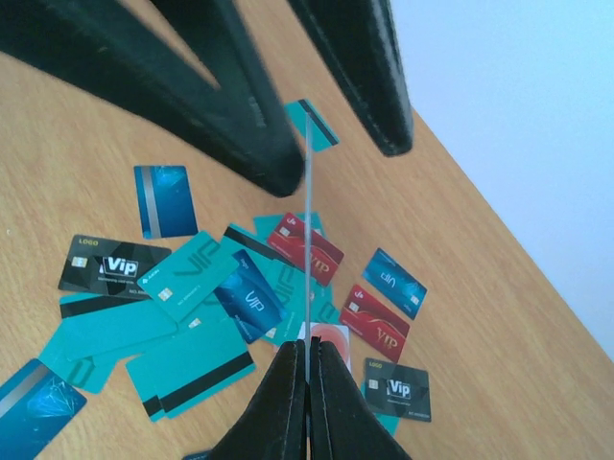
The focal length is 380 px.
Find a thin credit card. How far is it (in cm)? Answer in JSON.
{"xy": [397, 392], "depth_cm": 40.4}
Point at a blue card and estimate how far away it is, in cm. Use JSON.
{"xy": [39, 402], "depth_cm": 27.6}
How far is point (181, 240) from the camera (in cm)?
37.9
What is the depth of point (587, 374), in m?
0.547
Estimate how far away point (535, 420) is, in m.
0.467
